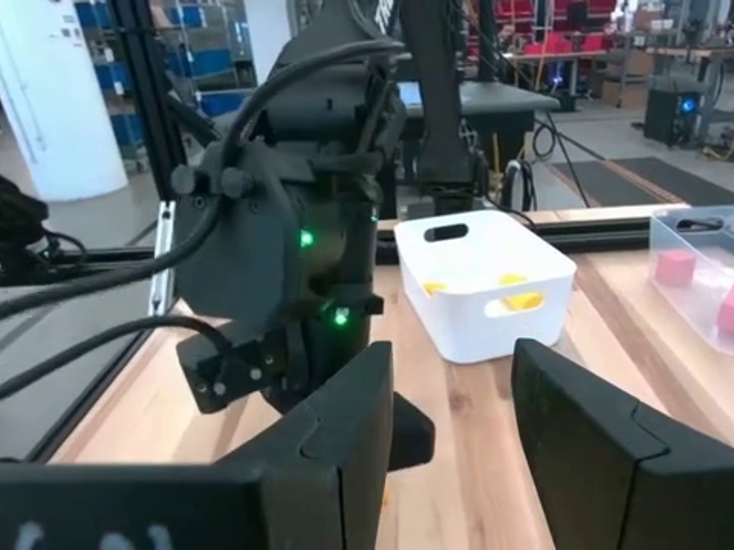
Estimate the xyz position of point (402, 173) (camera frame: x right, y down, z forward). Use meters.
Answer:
(0.082, -0.225, 1.096)

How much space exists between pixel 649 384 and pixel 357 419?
1.400 ft

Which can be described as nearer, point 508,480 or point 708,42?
point 508,480

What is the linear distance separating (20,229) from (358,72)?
0.648 m

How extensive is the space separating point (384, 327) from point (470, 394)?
0.143 metres

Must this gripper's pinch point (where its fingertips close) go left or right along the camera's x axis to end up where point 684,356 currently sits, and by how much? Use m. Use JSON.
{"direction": "right", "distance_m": 0.278}

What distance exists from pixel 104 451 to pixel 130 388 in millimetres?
84

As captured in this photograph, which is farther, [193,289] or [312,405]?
[193,289]

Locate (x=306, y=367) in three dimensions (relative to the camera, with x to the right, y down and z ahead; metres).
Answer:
(-0.033, 0.051, 0.275)

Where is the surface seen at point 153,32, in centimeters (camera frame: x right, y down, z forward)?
(-24.3, -27.7, 58.3)

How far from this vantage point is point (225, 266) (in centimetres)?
21.5

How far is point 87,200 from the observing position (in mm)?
4040

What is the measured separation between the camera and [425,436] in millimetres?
244

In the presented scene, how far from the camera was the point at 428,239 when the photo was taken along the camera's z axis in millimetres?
596

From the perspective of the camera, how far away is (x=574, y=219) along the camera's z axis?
0.754m

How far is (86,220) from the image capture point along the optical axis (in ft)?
11.693

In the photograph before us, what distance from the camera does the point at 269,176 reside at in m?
0.209

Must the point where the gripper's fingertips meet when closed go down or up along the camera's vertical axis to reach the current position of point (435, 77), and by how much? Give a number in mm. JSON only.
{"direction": "up", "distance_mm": 227}

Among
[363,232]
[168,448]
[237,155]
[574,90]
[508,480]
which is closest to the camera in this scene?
[237,155]

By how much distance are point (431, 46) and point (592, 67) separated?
5.766m

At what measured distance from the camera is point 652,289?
55.5 cm

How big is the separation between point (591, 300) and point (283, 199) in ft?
1.487

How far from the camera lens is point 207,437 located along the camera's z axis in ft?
1.354

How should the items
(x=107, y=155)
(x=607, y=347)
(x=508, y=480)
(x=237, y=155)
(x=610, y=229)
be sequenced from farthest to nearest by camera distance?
(x=107, y=155)
(x=610, y=229)
(x=607, y=347)
(x=508, y=480)
(x=237, y=155)

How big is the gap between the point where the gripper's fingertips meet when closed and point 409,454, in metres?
0.148

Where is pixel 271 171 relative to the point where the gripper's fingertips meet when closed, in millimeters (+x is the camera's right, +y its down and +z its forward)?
(-59, -63, 104)

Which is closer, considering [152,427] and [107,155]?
[152,427]
